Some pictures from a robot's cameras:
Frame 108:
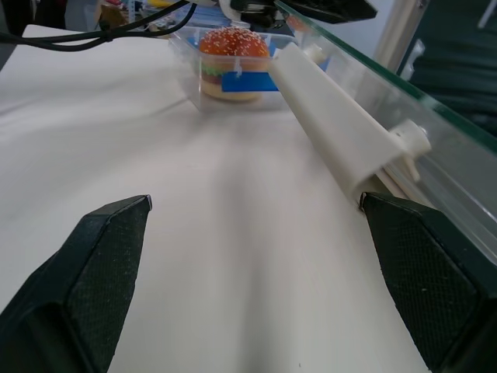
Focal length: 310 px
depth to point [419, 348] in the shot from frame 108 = 70 mm
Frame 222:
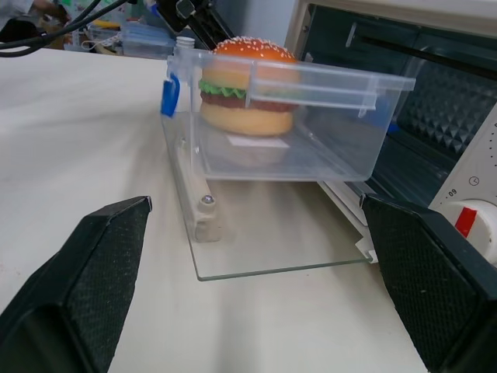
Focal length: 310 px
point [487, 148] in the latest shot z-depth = 167 mm
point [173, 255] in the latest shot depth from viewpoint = 218 mm
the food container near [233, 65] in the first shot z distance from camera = 323 mm
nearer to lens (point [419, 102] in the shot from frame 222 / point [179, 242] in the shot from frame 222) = point [179, 242] in the shot from frame 222
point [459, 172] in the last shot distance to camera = 183 mm
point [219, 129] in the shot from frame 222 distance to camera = 259 mm
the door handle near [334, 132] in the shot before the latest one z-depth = 130 mm
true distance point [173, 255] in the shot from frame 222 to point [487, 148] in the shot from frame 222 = 203 mm
